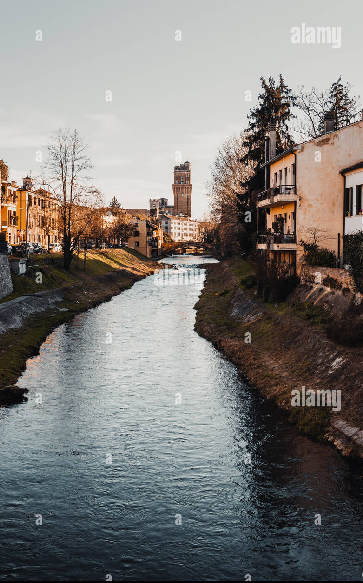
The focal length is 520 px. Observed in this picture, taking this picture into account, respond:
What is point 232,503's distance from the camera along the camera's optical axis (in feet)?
45.5

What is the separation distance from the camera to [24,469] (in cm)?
1586

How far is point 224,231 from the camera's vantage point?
71169 mm

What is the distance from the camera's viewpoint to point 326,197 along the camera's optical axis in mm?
35720

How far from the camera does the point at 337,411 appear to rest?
18809 mm

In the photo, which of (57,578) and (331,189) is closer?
(57,578)

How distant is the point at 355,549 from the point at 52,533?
7.04 metres

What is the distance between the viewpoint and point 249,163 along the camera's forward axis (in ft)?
197

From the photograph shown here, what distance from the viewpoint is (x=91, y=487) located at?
48.3ft

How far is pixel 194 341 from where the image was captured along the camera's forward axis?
3518 cm

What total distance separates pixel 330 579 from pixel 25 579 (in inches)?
250

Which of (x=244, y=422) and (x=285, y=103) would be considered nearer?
(x=244, y=422)

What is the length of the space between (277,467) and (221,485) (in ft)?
6.77

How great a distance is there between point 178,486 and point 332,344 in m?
11.2

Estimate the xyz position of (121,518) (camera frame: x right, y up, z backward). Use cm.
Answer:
(-152, -575, -1318)

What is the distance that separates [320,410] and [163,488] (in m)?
7.31

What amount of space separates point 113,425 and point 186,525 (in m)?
7.28

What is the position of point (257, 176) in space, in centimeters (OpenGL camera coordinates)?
(789, 1194, -5467)

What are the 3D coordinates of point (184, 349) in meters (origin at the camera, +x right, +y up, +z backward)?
(0.20, -3.64, -32.64)

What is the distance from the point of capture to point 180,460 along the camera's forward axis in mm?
16652
